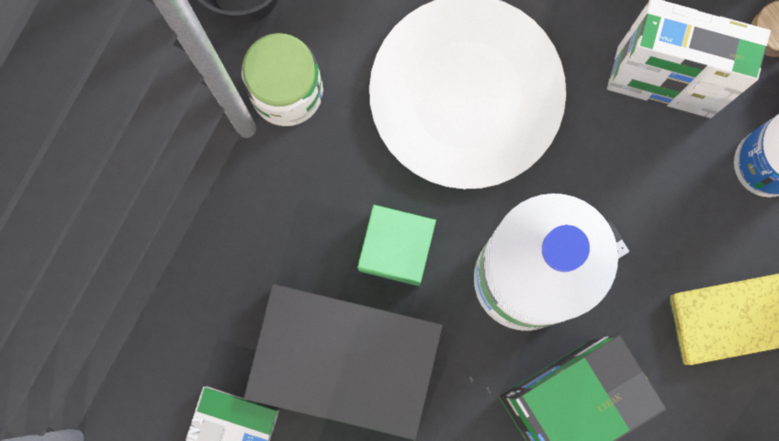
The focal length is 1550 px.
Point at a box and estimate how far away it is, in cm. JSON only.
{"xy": [344, 362], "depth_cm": 125.7}
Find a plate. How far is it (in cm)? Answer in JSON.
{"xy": [468, 92], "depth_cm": 131.7}
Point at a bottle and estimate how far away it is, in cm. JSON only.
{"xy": [546, 263], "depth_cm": 101.1}
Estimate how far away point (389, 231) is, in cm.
125.7
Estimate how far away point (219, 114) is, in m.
1.176
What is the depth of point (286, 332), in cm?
125.9
